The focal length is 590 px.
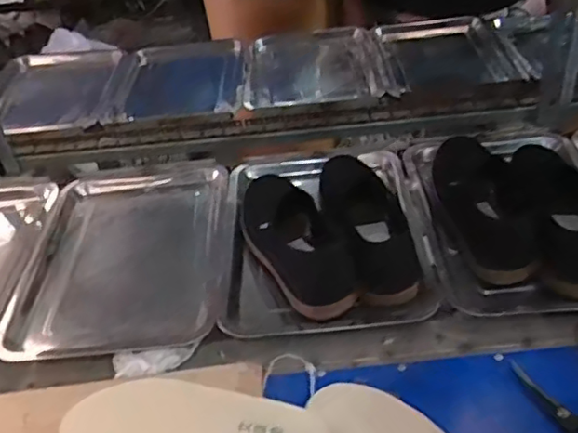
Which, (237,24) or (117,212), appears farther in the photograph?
(237,24)

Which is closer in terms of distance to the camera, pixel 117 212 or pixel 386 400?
pixel 386 400

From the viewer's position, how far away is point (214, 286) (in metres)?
0.771

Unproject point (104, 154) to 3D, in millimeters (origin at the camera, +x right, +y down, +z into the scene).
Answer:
(-347, -117, 1137)

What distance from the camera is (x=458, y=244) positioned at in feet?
2.565

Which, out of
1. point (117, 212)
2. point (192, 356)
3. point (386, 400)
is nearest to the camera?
point (386, 400)

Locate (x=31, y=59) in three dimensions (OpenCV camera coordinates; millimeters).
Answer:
(-612, -374, 1439)

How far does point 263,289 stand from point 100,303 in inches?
8.61

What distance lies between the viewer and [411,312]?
0.731 metres

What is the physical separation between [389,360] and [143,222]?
44.6cm

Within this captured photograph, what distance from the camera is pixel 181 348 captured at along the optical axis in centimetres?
73.5

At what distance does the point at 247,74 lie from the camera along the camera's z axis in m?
1.274

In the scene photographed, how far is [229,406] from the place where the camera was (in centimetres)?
59.9

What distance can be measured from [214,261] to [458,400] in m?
0.361

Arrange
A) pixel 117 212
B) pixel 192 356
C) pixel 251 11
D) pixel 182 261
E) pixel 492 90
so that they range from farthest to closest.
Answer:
1. pixel 251 11
2. pixel 492 90
3. pixel 117 212
4. pixel 182 261
5. pixel 192 356

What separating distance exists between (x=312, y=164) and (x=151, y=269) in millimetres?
302

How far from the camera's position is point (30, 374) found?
29.53 inches

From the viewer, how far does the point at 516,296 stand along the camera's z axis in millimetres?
692

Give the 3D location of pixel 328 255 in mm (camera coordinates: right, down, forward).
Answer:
(45, 45, 672)

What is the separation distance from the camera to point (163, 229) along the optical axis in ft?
2.963

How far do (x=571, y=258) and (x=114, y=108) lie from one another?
92.8 cm

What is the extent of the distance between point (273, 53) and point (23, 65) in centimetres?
59.2

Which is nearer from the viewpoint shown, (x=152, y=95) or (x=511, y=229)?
(x=511, y=229)
